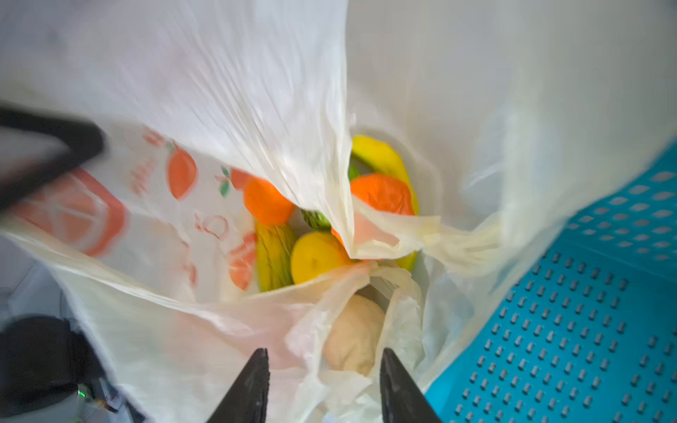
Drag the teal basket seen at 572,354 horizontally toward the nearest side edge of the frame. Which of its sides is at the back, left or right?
left
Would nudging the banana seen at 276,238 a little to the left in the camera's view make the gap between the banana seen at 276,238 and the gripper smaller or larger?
larger
